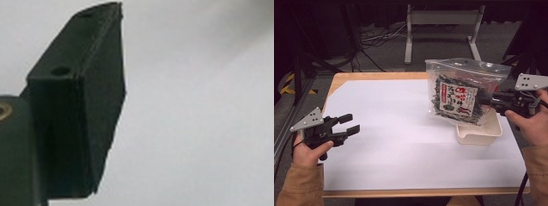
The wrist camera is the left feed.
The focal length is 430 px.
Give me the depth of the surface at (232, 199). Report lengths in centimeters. 27.4 centimetres
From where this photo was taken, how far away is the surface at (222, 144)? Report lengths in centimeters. 30.7 centimetres
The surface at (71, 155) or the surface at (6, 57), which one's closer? the surface at (71, 155)
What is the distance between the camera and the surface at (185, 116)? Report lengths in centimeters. 32.5 centimetres
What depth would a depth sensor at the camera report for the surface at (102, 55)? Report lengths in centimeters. 9.0 centimetres
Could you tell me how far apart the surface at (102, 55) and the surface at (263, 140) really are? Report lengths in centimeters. 24.5 centimetres
